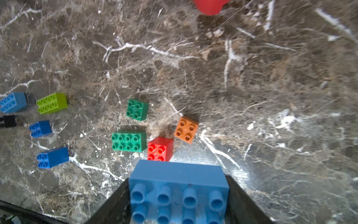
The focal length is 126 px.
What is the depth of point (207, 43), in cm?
20.7
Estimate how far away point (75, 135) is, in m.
0.296
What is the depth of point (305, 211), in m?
0.185
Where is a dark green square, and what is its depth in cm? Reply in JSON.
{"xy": [137, 109], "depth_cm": 22.7}
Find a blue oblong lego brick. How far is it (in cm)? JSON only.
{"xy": [178, 180], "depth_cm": 8.0}
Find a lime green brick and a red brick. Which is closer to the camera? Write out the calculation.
Lime green brick: at (52, 103), depth ~ 27.8 cm
Red brick: at (159, 148), depth ~ 19.6 cm
Compare the depths: 19.6 < 27.8
Closer to the camera: red brick
